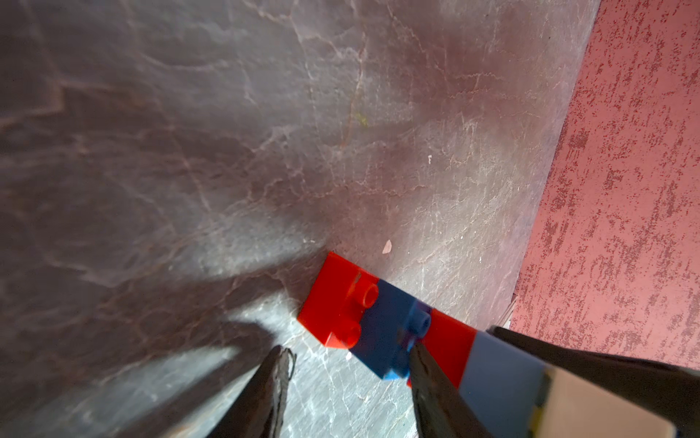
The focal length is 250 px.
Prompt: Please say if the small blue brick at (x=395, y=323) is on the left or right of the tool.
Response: Easy: right.

